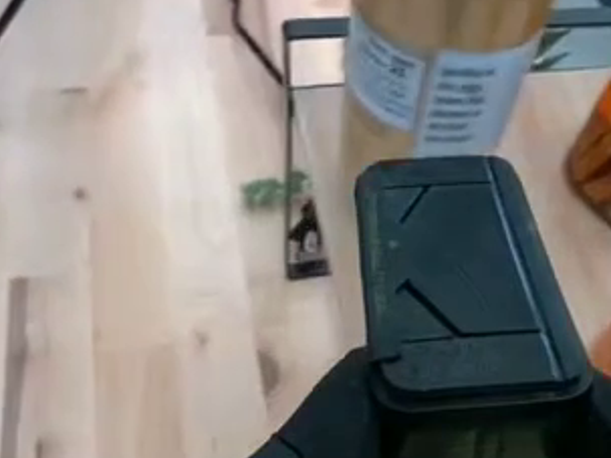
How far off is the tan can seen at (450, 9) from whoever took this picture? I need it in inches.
about 6.6 inches
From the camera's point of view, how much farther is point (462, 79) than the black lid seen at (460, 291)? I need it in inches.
about 3.5 inches
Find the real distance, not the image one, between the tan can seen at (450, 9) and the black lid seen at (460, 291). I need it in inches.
about 3.9 inches
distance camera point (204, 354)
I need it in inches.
about 14.8 inches
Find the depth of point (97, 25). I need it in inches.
about 21.3 inches
